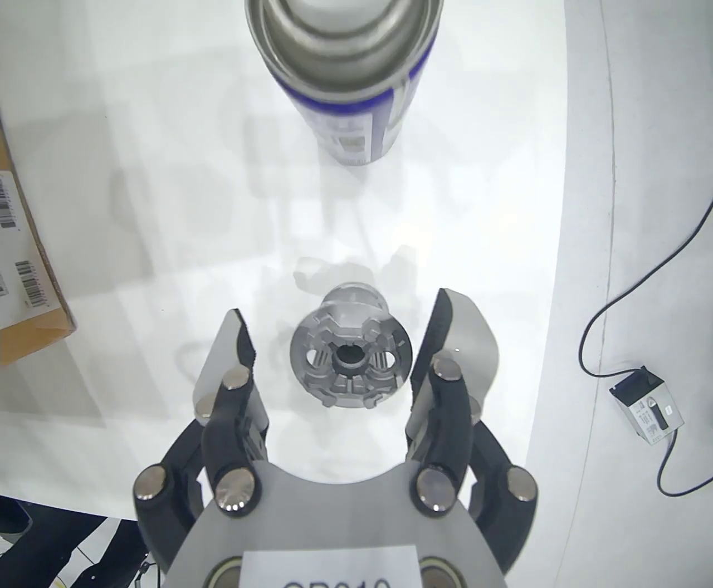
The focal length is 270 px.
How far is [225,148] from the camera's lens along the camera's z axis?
156mm

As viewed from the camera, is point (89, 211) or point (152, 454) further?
point (152, 454)

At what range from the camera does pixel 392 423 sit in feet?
0.676

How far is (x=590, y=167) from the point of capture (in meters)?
0.615

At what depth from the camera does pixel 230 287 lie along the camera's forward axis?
18.3cm

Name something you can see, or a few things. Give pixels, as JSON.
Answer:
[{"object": "spray can", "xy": [350, 83]}]

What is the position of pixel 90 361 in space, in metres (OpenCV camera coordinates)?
(-0.208, 0.054, 0.218)

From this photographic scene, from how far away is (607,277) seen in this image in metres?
0.688

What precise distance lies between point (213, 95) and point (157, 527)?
0.192 m

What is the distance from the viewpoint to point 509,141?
138mm

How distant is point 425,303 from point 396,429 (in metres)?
0.105

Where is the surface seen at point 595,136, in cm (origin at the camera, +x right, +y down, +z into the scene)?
(61.1, -38.7, 59.1)

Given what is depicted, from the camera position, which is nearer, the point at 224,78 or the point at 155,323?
the point at 224,78

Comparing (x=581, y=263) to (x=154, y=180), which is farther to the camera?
(x=581, y=263)

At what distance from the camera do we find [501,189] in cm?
14.6

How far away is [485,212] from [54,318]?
0.990 feet

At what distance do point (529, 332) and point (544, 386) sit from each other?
0.863 meters

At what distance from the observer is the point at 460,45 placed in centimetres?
12.6
